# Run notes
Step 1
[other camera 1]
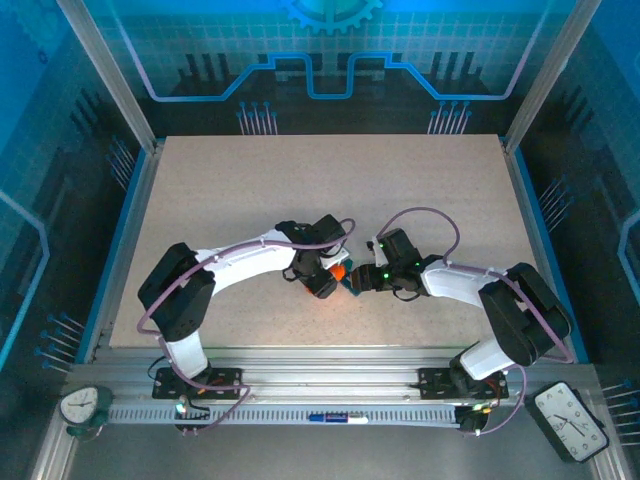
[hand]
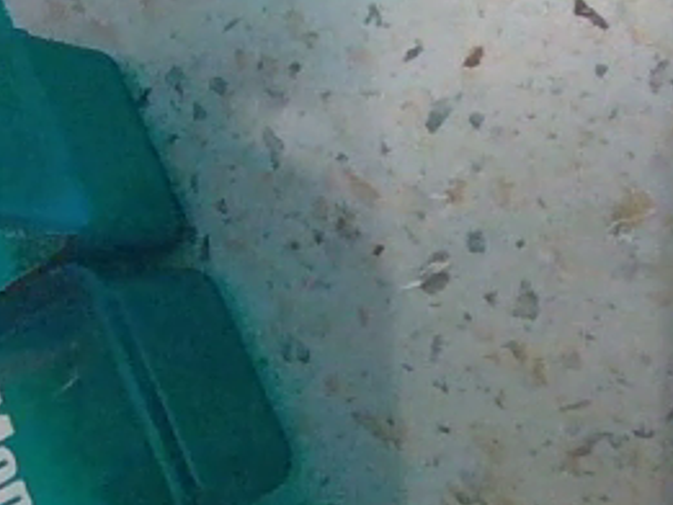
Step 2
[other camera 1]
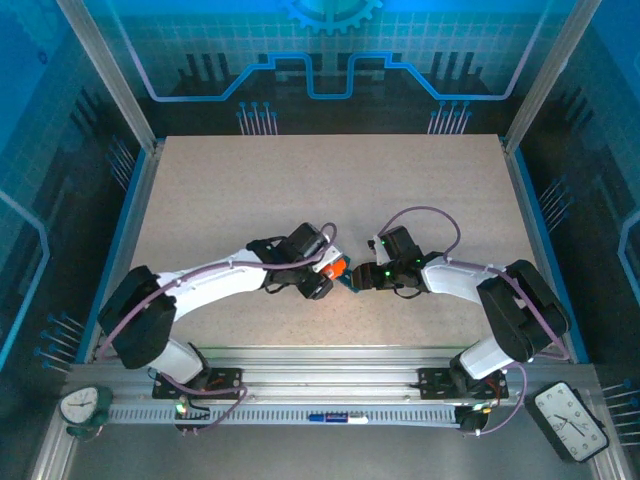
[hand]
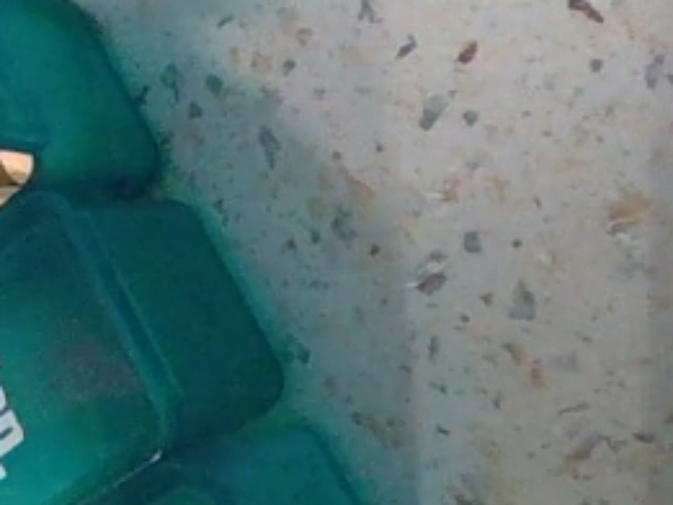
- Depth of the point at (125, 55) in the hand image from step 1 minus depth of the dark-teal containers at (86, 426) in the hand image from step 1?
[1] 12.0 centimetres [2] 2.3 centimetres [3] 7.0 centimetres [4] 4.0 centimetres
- 2
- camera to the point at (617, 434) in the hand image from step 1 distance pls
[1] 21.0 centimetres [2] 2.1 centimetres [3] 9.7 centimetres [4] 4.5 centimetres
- 3
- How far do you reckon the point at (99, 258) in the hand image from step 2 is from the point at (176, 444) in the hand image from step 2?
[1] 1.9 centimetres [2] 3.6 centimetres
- 1
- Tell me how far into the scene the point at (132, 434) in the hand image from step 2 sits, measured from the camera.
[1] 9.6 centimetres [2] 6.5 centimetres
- 1
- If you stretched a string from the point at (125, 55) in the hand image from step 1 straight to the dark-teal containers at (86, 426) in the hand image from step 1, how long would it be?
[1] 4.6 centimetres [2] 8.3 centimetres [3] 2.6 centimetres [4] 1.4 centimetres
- 1
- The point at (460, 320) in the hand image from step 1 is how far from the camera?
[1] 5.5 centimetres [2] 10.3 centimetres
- 2
